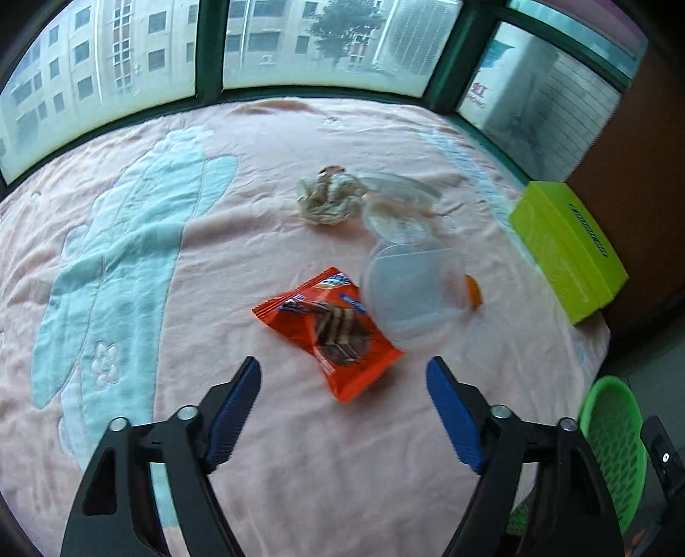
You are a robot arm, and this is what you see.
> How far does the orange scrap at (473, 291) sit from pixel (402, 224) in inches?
~3.7 in
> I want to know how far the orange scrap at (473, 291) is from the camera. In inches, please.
~9.1 in
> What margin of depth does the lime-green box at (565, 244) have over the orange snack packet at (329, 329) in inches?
~3.6 in
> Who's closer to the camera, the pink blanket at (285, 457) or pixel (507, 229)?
the pink blanket at (285, 457)
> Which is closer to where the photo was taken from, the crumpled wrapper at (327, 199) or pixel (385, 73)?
the crumpled wrapper at (327, 199)
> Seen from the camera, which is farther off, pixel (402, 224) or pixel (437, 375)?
pixel (402, 224)
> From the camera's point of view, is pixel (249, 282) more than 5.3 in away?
yes
